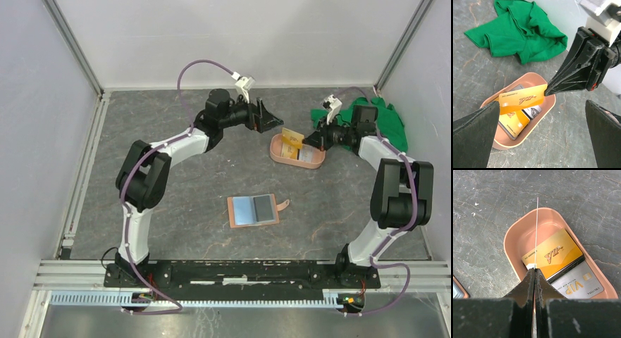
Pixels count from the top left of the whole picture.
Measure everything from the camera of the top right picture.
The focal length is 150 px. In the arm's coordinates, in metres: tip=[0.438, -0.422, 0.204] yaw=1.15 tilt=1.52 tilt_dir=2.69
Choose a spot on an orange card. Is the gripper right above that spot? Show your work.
Orange card: pixel (522, 99)
Where the gripper would land: (489, 146)
Offset right in the image ≈ 0.019 m
Offset up in the image ≈ 0.058 m
Image right, in the arm's axes = (cos(yaw), sin(yaw)) = (cos(1.15), sin(1.15)) = (0.408, 0.913)
Image up, in the arm's axes = (-sin(yaw), cos(yaw)) = (-0.913, 0.408)
Move = offset right × image right + offset up × image up = 0.019 × (0.408, 0.913) + 0.058 × (-0.913, 0.408) = (-0.045, 0.041) m
Target = tip + move = (0.438, -0.422) + (-0.045, 0.041) = (0.393, -0.381) m
Distance to move = √((-0.045)² + 0.041²) = 0.061 m
Lined up (within 0.02 m)? 0.061 ≥ 0.02, so no
